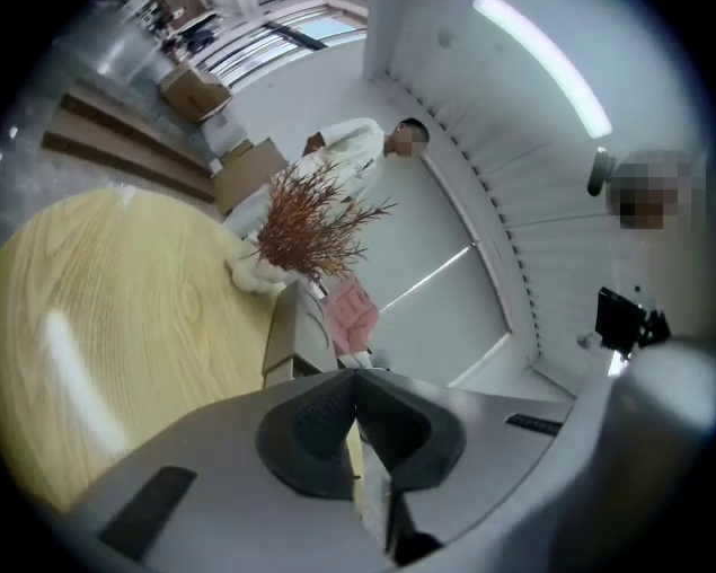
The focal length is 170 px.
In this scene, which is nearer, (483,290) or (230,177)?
(230,177)

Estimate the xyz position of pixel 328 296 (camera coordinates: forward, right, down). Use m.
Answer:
(1.563, -0.273, 0.090)

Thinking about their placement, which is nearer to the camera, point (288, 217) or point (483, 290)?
point (288, 217)

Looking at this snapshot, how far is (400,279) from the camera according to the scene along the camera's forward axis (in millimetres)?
2147

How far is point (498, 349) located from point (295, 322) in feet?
10.750

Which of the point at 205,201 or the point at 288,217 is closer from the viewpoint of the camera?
the point at 288,217

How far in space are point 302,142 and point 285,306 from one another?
229.1 centimetres

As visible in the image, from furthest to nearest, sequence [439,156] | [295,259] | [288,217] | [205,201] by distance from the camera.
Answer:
[439,156]
[205,201]
[295,259]
[288,217]

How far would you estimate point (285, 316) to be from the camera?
0.975ft

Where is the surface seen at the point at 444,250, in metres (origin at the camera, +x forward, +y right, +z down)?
(2.128, 1.170, -0.479)

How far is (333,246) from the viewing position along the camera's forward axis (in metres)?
0.288

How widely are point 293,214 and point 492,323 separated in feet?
10.331

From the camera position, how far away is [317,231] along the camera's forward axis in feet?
0.871

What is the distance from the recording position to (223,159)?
5.106ft

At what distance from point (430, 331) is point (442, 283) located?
68.4cm

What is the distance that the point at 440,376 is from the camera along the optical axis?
234.9 centimetres

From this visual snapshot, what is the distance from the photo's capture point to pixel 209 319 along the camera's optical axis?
0.588 feet

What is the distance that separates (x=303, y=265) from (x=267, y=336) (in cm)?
14.4

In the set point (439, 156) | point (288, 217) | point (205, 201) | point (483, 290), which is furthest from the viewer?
point (483, 290)

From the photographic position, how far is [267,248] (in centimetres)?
25.4

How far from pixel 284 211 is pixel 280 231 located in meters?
0.032

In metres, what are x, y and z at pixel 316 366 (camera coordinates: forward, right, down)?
(0.239, -0.063, 0.120)

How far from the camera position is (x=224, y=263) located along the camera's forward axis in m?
0.273
